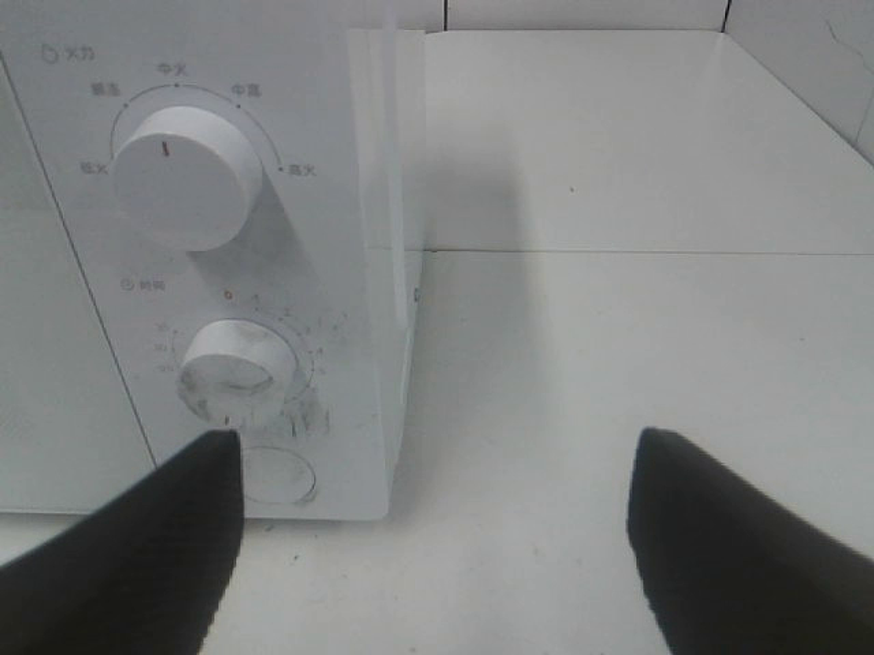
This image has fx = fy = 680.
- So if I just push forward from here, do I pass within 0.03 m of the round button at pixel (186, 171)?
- no
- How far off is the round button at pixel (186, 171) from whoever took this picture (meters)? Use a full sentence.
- The camera is separated from the round button at pixel (186, 171) by 0.181 m.
